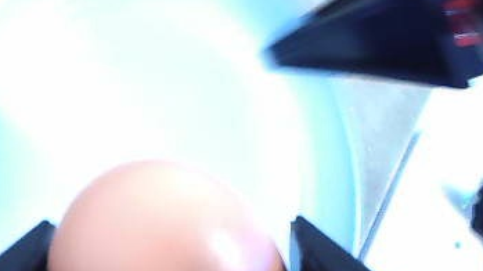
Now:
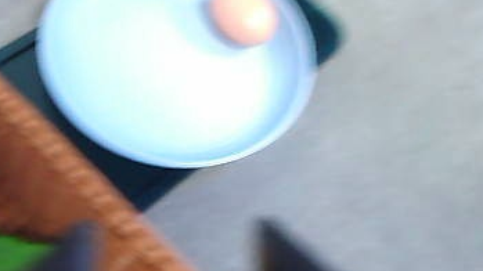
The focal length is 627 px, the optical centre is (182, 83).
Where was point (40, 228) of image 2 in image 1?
out of view
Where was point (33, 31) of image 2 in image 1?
out of view
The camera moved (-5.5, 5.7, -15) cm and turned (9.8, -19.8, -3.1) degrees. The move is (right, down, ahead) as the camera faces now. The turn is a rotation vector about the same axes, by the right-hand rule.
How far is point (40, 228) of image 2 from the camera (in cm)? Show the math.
In image 1: out of view, so can't triangulate
Depth by eye: about 40.6 cm
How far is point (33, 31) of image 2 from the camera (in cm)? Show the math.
In image 1: out of view, so can't triangulate
Depth by eye: about 49.3 cm
